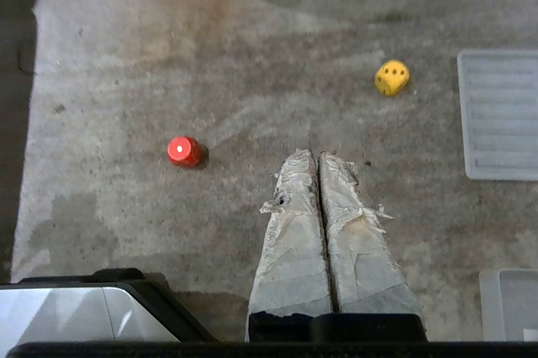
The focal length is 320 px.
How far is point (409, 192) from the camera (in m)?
0.628
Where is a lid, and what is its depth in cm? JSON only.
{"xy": [511, 114], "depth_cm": 64.3}
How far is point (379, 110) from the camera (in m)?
0.662
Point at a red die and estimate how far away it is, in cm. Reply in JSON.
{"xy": [184, 151], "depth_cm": 62.1}
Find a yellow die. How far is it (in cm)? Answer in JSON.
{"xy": [392, 77], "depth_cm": 62.1}
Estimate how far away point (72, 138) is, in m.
0.699
